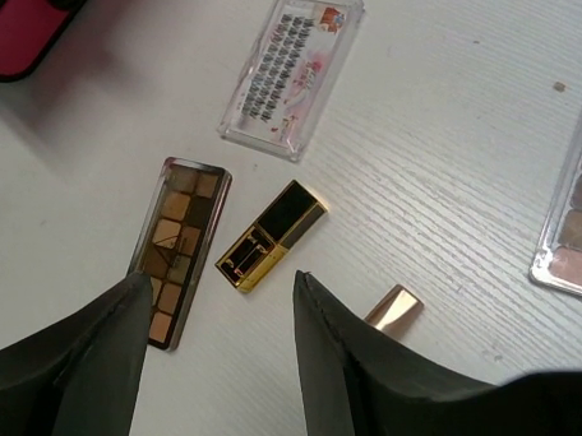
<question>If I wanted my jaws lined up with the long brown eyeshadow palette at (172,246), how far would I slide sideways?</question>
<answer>About 0.044 meters left.</answer>
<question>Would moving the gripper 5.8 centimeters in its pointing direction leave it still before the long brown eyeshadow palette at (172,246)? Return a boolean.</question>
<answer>True</answer>
